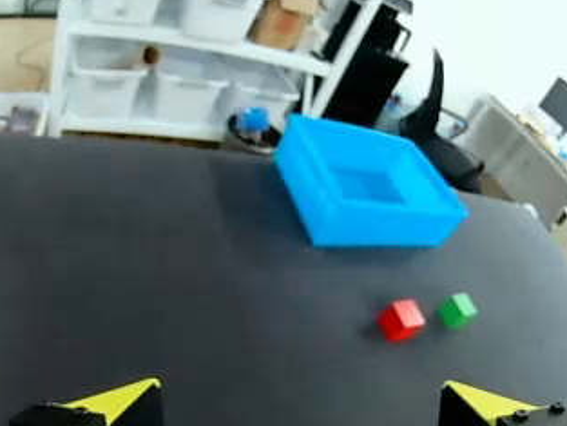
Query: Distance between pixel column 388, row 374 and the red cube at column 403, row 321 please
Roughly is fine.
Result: Roughly 0.05 meters.
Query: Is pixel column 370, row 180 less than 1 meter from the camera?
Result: Yes.
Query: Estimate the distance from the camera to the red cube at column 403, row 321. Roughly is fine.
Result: Roughly 0.35 meters.
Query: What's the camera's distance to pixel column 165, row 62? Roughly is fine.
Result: Roughly 1.42 meters.
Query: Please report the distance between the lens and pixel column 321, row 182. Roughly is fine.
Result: Roughly 0.41 meters.
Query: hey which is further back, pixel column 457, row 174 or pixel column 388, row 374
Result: Pixel column 457, row 174.
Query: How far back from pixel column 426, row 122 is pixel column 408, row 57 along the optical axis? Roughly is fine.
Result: Roughly 0.51 meters.
